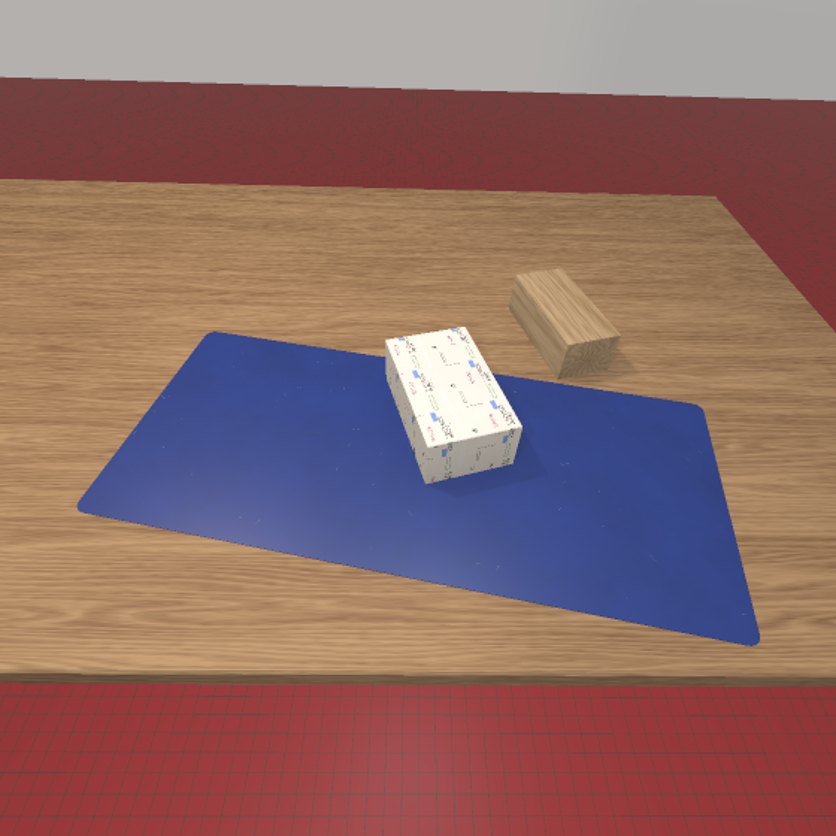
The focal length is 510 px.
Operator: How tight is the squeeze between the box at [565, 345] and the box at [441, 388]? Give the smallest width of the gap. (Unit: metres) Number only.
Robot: 0.096
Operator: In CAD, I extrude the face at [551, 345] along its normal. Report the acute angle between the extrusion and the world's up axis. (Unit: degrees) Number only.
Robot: 90
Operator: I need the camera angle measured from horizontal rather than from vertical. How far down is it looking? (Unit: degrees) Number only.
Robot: 48
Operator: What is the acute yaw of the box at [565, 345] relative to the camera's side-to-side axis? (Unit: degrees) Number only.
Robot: 73
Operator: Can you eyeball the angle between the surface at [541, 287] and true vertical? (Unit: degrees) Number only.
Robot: 90
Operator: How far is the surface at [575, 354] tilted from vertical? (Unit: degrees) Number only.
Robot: 0
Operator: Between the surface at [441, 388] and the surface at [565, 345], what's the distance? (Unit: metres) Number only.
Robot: 0.155
